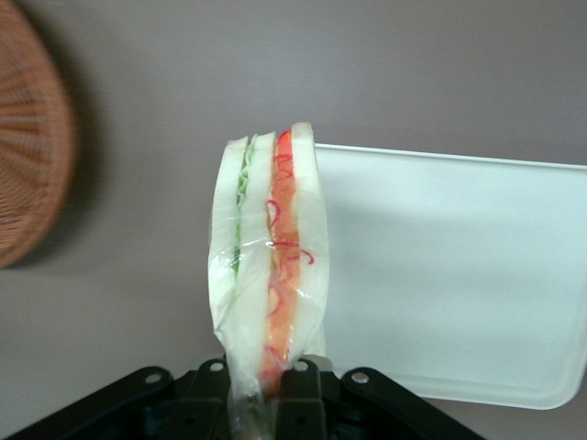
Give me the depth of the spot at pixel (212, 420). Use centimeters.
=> About 8.7 cm from the camera.
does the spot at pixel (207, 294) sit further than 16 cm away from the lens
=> Yes
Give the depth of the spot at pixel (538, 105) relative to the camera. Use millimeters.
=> The spot at pixel (538, 105) sits about 327 mm away.
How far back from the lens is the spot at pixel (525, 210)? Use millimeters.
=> 348 mm.
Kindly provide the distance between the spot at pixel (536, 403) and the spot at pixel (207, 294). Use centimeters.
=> Roughly 38.6 cm in a straight line.
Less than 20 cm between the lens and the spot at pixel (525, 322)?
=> No
